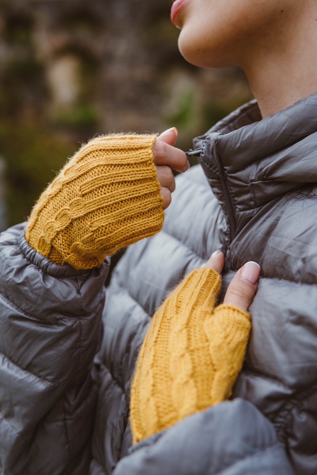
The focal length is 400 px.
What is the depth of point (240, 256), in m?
0.344
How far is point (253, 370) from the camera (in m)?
0.287
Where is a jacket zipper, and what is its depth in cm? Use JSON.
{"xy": [224, 190], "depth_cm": 37.3}
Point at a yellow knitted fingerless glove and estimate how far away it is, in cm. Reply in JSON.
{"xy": [187, 355], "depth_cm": 28.1}
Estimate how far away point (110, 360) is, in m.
0.432
